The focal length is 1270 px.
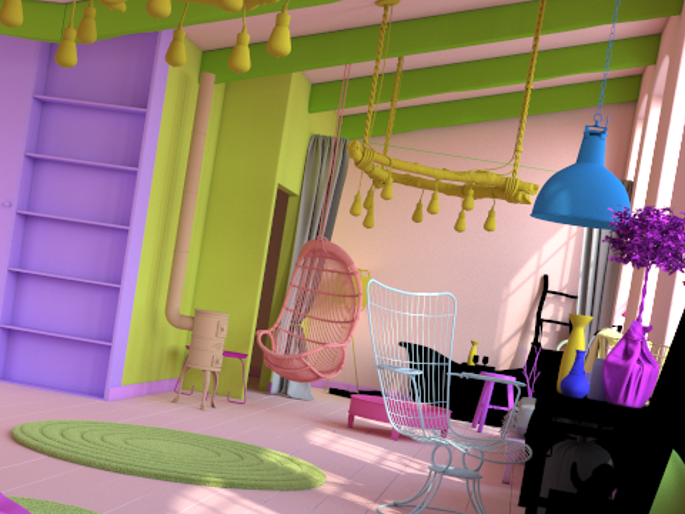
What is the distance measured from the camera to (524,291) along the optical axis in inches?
590

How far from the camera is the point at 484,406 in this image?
1270 centimetres

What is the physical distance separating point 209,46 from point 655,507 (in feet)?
23.3

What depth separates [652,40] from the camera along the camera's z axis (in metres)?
12.8

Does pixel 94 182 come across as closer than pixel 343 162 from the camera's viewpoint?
Yes

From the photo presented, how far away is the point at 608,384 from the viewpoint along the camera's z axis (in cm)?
595

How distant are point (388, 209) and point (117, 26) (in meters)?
6.44

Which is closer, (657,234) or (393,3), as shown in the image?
(657,234)

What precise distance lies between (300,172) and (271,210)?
1279 millimetres

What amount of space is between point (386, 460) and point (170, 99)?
3.59 m

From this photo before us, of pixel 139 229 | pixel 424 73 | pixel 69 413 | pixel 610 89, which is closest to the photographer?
pixel 69 413

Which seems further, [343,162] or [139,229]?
[343,162]

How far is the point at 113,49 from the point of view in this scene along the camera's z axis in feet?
34.1

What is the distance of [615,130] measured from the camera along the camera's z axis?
1494 cm

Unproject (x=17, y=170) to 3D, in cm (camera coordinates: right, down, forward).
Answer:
(-263, -70, 1018)

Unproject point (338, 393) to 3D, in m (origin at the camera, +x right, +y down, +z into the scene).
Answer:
(-0.04, 1.57, 14.52)

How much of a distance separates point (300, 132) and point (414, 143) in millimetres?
2598

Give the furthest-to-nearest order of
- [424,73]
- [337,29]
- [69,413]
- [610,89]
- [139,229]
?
[610,89] > [424,73] > [337,29] > [139,229] > [69,413]

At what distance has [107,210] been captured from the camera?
1032 cm

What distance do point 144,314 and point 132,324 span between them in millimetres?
327

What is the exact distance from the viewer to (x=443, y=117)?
15050 mm

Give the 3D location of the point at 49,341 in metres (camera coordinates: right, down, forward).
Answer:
(-2.43, 0.70, 10.34)

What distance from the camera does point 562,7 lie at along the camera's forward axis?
10.9 meters
